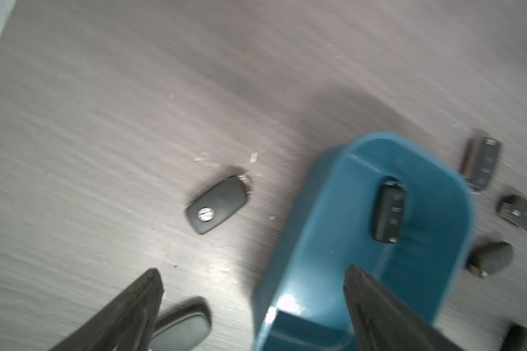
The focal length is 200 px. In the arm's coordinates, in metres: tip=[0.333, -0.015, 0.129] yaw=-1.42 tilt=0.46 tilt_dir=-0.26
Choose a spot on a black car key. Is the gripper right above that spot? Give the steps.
Black car key: at (215, 205)
Going straight down, the gripper lands at: (229, 217)
Error right in the picture ≈ -0.014 m
Error up in the picture ≈ 0.011 m
Picture right, in the arm's axes = (cos(yaw), sin(yaw)) = (cos(-1.42), sin(-1.42)) = (0.150, -0.989)
Picture up, in the arm's axes = (-sin(yaw), cos(yaw)) = (0.989, 0.150)
Move = error right * picture right + error up * picture up = -0.014 * (0.150, -0.989) + 0.011 * (0.989, 0.150) = (0.009, 0.015) m
New position = tip + move = (0.333, -0.015) + (0.009, 0.015) = (0.342, 0.000) m
Distance to move = sqrt(0.009^2 + 0.015^2) = 0.017 m
Lined up (within 0.02 m)? 0.017 < 0.02, so yes
